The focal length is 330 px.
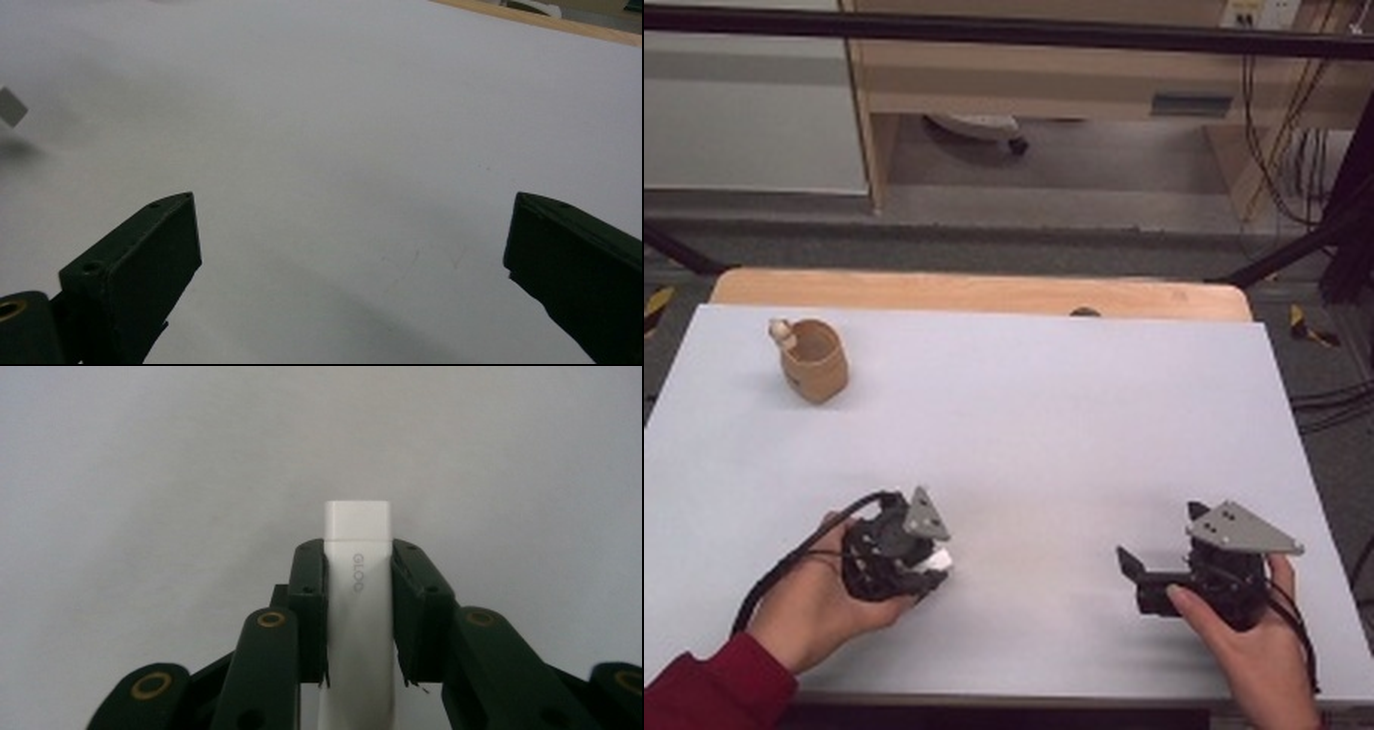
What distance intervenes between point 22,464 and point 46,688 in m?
0.100

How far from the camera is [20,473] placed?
148 mm

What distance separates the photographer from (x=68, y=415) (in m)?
0.153

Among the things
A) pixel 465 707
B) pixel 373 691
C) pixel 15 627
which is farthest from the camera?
pixel 15 627

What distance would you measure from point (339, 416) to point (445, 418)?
4.7cm

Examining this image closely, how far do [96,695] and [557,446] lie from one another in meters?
0.215

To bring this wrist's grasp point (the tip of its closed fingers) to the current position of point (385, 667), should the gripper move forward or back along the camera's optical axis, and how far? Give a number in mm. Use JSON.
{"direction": "back", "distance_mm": 24}

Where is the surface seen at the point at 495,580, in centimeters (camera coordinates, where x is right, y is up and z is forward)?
(6.9, -1.3, 12.9)

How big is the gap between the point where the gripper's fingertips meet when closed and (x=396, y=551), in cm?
2.2

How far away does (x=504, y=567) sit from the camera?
130 millimetres

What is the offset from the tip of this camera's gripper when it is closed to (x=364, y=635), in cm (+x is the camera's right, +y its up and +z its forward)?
(0.2, -1.7, -2.3)

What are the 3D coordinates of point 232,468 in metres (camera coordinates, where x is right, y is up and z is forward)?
(-0.039, 0.035, 0.144)

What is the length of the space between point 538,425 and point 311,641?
13.8cm

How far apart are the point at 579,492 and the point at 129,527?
0.190 metres

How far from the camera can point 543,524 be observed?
133mm

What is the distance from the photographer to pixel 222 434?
148 millimetres

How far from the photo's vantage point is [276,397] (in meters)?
0.150

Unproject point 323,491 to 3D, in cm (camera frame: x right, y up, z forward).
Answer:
(0.1, 2.4, 14.0)

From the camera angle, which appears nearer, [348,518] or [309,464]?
[348,518]

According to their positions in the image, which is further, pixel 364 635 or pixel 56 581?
pixel 56 581

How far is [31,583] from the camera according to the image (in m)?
0.138

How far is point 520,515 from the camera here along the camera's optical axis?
13.4 centimetres

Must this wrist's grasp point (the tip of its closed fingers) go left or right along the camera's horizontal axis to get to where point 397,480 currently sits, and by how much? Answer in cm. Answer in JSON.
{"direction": "right", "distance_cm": 2.3}

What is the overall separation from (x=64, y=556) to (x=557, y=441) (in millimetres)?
217

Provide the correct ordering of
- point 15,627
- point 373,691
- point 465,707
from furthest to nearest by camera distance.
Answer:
point 15,627
point 373,691
point 465,707

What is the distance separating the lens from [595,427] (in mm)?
140
